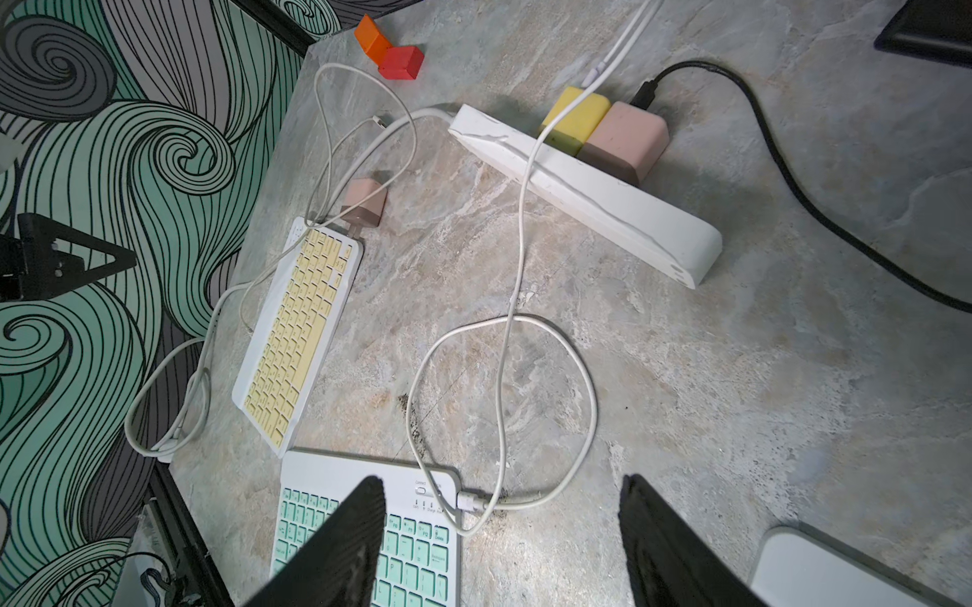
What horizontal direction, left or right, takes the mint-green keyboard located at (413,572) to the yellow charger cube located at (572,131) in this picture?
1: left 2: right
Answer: 2
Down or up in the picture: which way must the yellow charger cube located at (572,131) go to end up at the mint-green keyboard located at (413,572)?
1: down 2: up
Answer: 1
